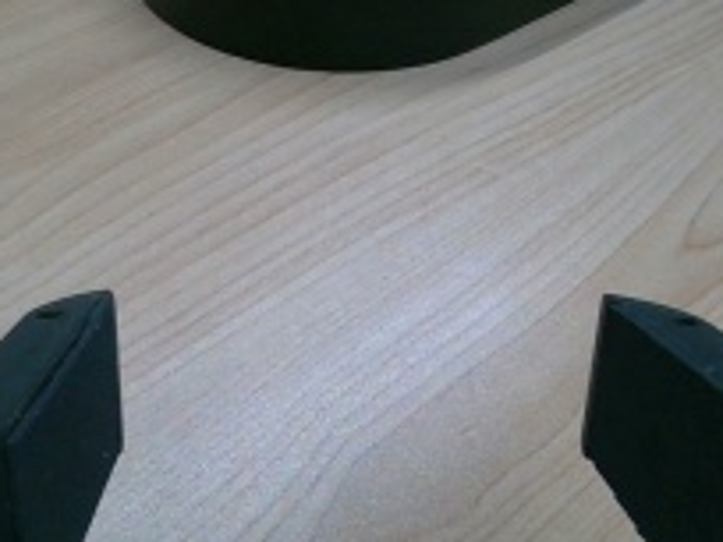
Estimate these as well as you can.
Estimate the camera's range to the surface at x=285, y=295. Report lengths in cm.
Approximately 18.3 centimeters.
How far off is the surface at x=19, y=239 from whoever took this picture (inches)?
The depth is 7.3 inches.
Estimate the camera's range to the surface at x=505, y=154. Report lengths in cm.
It's about 22.6 centimeters away.
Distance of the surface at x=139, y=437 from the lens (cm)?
Around 15.3 centimeters.
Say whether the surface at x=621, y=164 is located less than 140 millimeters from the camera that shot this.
no
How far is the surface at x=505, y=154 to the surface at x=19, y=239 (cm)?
That's roughly 13.5 centimeters.
